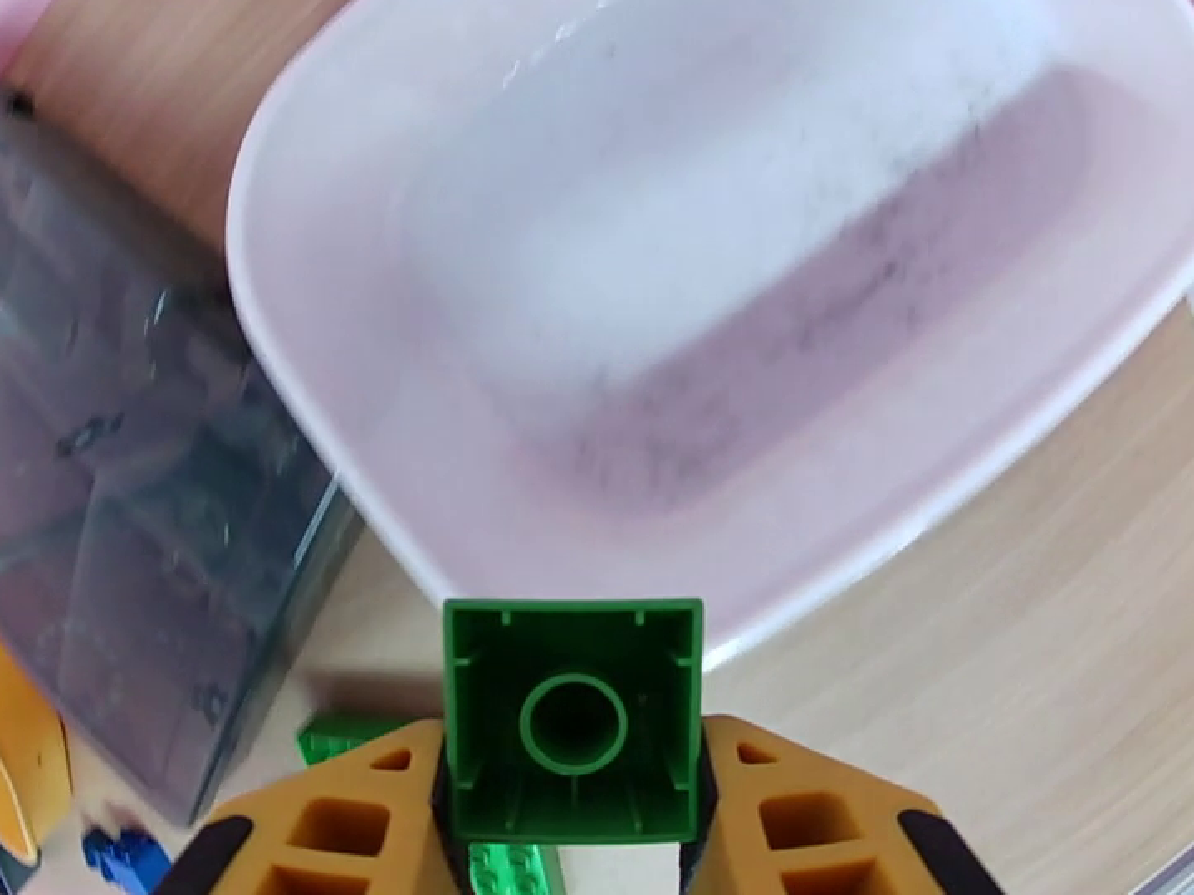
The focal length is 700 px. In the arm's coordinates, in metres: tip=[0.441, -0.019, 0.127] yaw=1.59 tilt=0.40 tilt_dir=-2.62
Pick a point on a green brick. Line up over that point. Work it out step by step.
Green brick: pixel (573, 699)
Where the gripper would land: (580, 756)
Gap right in the image ≈ -0.002 m
Gap up in the image ≈ 0.007 m
Image right, in the arm's axes = (cos(yaw), sin(yaw)) = (cos(1.59), sin(1.59)) = (-0.019, 1.000)
Image up, in the arm's axes = (-sin(yaw), cos(yaw)) = (-1.000, -0.019)
Move = gap right · image right + gap up · image up = -0.002 · (-0.019, 1.000) + 0.007 · (-1.000, -0.019) = (-0.007, -0.002) m
Goal = tip + move = (0.441, -0.019) + (-0.007, -0.002) = (0.434, -0.021) m
Length of the move = √((-0.007)² + (-0.002)²) = 0.007 m
Lined up before the move (within 0.02 m)? 0.007 < 0.02, so yes
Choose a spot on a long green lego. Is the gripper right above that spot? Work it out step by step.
Long green lego: pixel (504, 869)
Where the gripper would land: (580, 756)
Gap right in the image ≈ -0.049 m
Gap up in the image ≈ -0.139 m
Image right, in the arm's axes = (cos(yaw), sin(yaw)) = (cos(1.59), sin(1.59)) = (-0.019, 1.000)
Image up, in the arm's axes = (-sin(yaw), cos(yaw)) = (-1.000, -0.019)
Move = gap right · image right + gap up · image up = -0.049 · (-0.019, 1.000) + (-0.139) · (-1.000, -0.019) = (0.140, -0.046) m
Goal = tip + move = (0.441, -0.019) + (0.140, -0.046) = (0.581, -0.065) m
Length of the move = √(0.140² + (-0.046)²) = 0.147 m
Lined up (within 0.02 m)? 0.147 ≥ 0.02, so no
